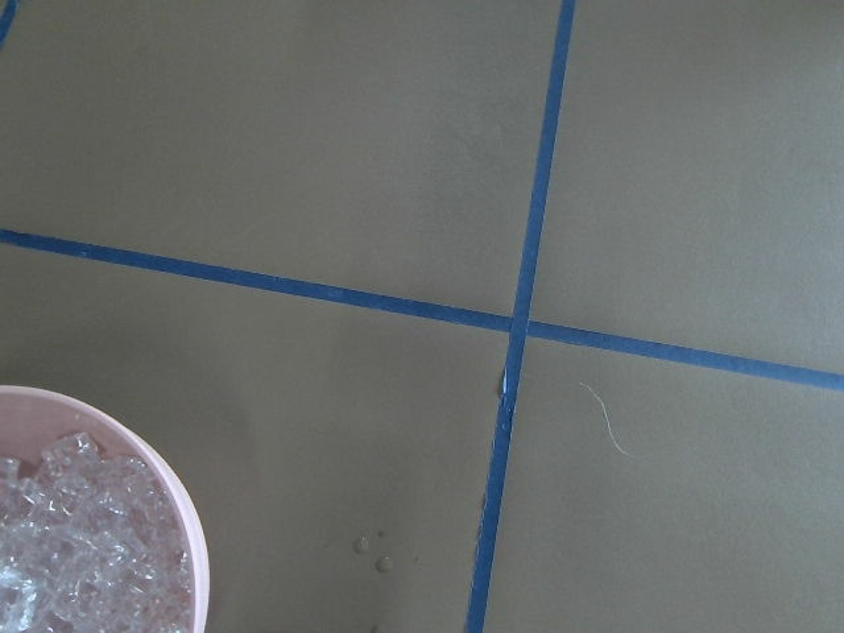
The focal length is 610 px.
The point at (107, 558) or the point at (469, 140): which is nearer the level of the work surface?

point at (469, 140)

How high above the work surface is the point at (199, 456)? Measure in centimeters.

0.0

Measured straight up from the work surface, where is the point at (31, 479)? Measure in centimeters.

3.6

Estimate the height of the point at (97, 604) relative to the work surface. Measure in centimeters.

4.8

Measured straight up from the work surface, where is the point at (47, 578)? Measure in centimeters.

5.4

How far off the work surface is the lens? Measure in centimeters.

38.2

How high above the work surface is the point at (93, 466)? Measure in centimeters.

3.6

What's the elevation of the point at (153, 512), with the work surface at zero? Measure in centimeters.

3.8

